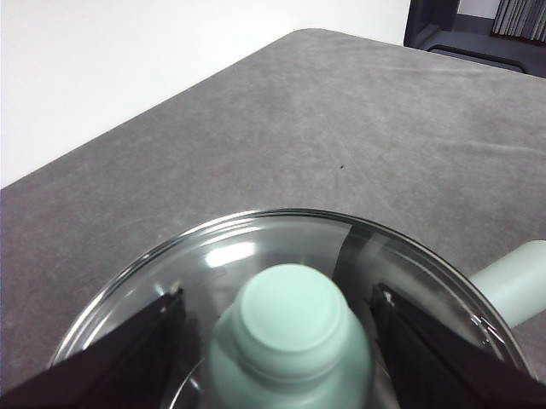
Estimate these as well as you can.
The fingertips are 6.5 in off the table.
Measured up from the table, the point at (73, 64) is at 3.6 in.
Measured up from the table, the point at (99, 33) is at 4.4 in.
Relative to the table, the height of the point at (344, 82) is 0.0 in.
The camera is 10.7 in above the table.
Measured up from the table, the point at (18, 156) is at 0.9 in.
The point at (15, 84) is 3.7 in above the table.
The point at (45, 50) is 4.5 in above the table.
